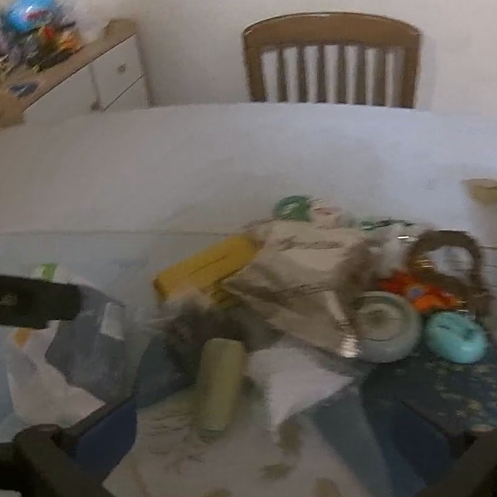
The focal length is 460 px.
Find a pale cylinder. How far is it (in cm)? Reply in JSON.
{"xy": [221, 383], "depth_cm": 24.5}
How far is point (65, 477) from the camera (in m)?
0.068
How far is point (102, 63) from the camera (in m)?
0.936
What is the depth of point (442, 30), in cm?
99.5
